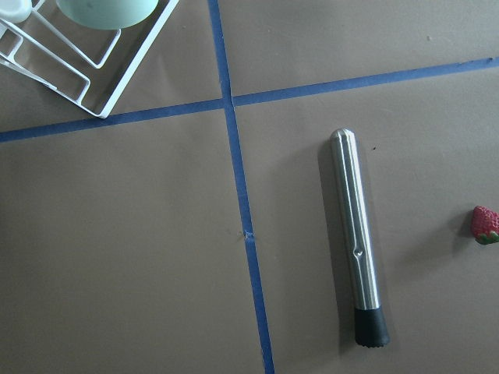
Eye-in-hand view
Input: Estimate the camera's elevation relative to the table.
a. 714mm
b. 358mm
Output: b
